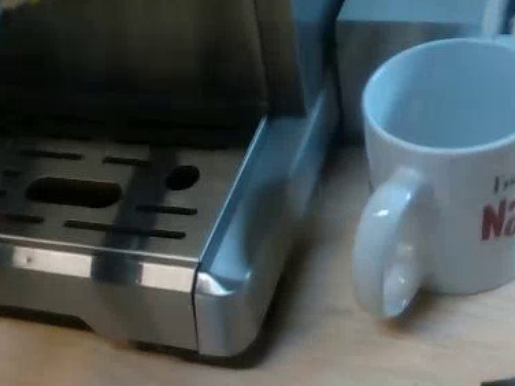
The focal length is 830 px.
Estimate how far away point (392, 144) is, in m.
0.356
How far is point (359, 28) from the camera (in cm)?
44.3
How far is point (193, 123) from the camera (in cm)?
45.2
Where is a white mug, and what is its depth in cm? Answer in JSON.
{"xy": [462, 173], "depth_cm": 35.1}
